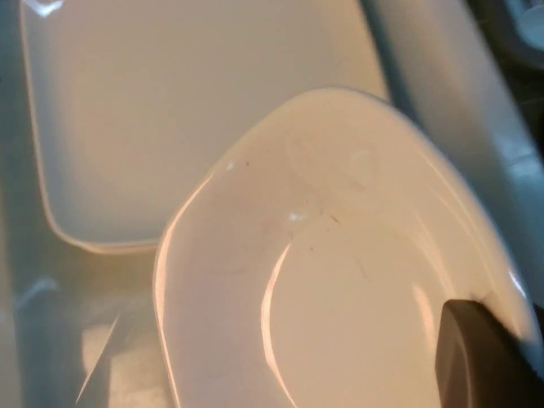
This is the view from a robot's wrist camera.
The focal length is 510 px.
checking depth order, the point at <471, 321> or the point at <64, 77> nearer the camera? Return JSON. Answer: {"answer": "point at <471, 321>"}
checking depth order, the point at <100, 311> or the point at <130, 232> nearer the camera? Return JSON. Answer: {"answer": "point at <130, 232>"}
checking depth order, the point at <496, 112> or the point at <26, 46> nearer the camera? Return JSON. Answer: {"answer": "point at <496, 112>"}
